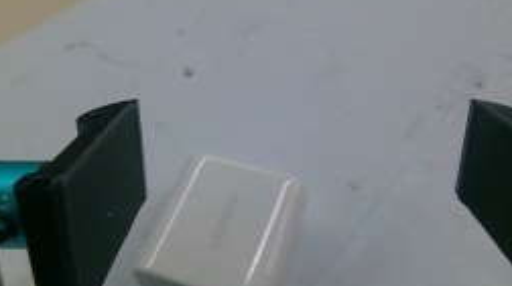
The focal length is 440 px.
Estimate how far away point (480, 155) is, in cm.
9.9
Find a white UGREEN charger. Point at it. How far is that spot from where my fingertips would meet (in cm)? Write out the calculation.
Where the fingertips would meet: pixel (299, 150), depth ≈ 11.4 cm
White UGREEN charger: pixel (218, 246), depth ≈ 13.9 cm
Ahead = object depth − fingertip depth = 13.9 − 11.4 = 2.5 cm
Right of the fingertips ≈ -2.3 cm
Down from the fingertips ≈ 3.2 cm
Distance = √(ahead² + right² + down²) = √(2.5² + (-2.3)² + 3.2²) = 4.7 cm
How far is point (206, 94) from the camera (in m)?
0.212
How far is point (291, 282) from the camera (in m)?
0.160
